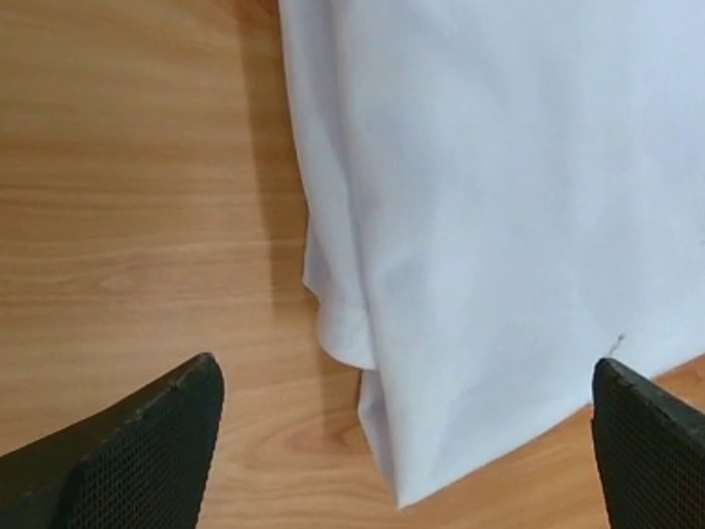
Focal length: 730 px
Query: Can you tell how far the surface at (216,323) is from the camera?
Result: 25 centimeters
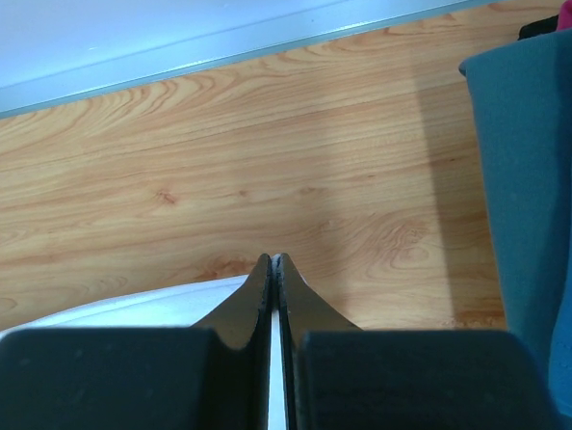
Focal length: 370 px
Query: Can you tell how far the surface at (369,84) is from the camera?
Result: 25 centimeters
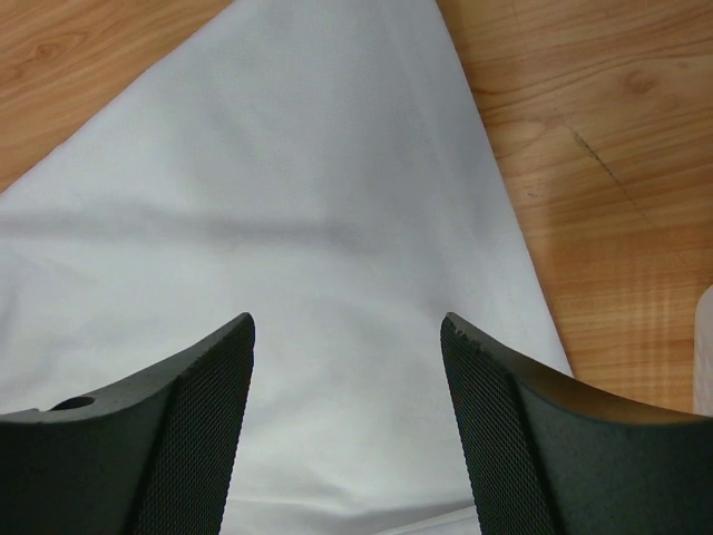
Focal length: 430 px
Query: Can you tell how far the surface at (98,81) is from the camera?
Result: 18 centimeters
